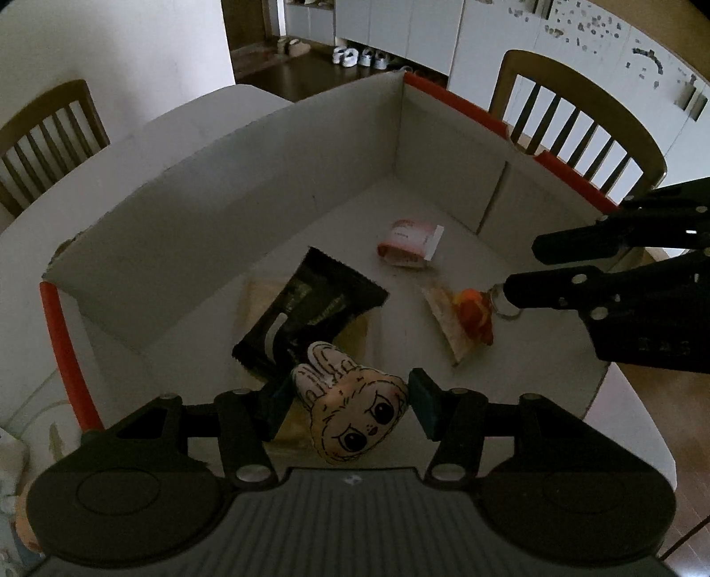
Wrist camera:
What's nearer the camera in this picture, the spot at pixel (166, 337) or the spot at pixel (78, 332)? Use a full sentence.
Measured from the camera, the closer of the spot at pixel (166, 337) and the spot at pixel (78, 332) is the spot at pixel (78, 332).

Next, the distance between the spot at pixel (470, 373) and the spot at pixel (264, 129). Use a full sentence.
The spot at pixel (470, 373) and the spot at pixel (264, 129) are 20.0 cm apart.

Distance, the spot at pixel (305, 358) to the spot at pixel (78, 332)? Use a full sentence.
From the spot at pixel (305, 358) to the spot at pixel (78, 332) it is 11.8 cm.

